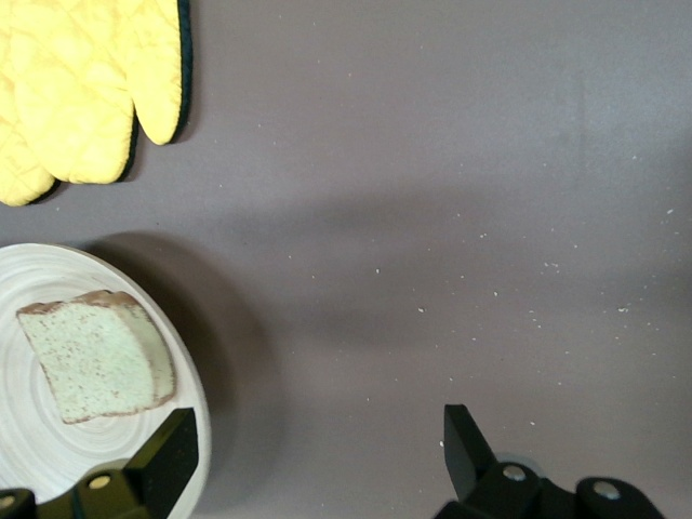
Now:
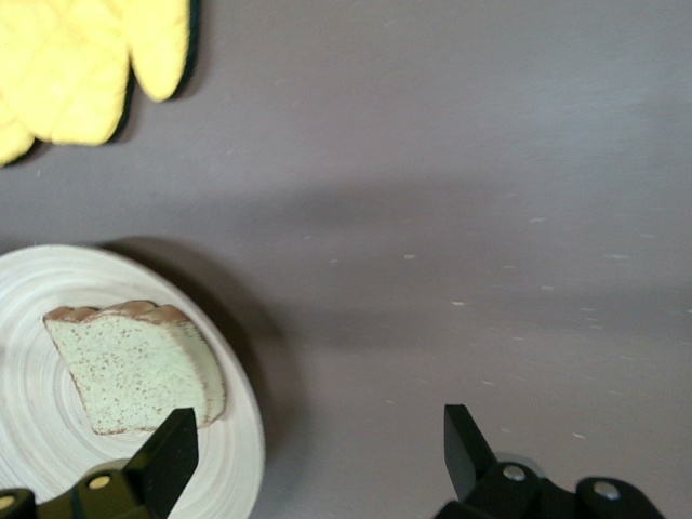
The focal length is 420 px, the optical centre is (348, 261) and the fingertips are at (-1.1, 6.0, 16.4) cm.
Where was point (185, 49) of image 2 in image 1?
[180, 101]
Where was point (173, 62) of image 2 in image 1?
[170, 112]
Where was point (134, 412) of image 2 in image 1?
[96, 398]
